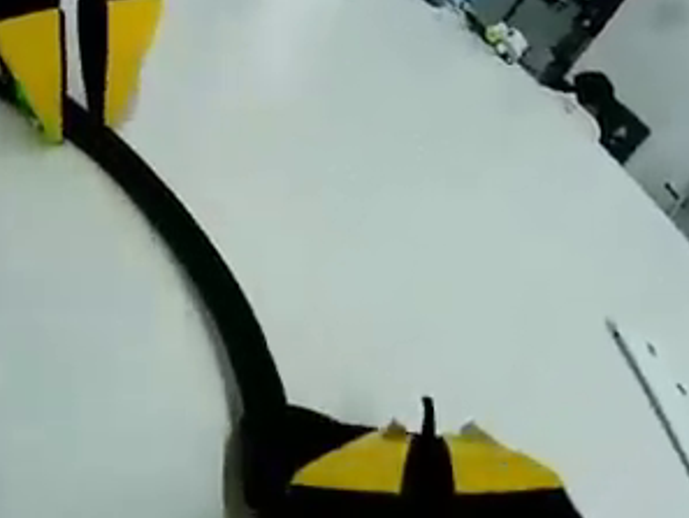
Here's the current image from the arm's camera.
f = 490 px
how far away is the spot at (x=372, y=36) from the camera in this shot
Approximately 0.511 meters.
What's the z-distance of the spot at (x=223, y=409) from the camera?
Somewhere near 0.115 meters.
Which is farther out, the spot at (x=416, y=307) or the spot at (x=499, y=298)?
The spot at (x=499, y=298) is further away.
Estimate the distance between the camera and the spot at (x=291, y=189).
Somewhere near 0.201 meters.
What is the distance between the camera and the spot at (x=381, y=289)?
Depth: 0.185 meters.
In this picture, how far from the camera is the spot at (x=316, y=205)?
About 0.202 meters from the camera.
